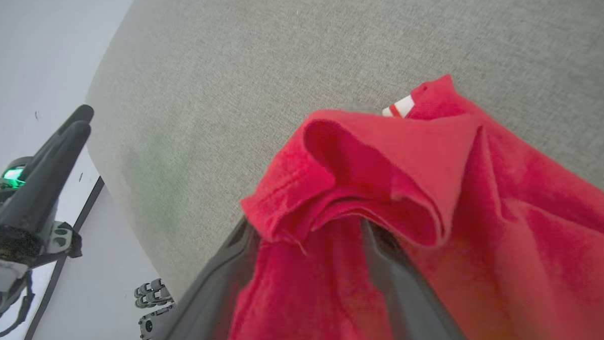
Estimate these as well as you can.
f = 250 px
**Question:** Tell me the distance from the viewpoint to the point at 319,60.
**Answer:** 18.0 centimeters

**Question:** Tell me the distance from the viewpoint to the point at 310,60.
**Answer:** 18.4 centimeters

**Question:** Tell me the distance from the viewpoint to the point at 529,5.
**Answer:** 13.0 centimeters

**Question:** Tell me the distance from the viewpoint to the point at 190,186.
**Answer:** 22.1 centimeters

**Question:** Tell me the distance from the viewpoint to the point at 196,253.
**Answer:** 21.1 centimeters

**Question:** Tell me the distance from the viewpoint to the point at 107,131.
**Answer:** 32.1 centimeters

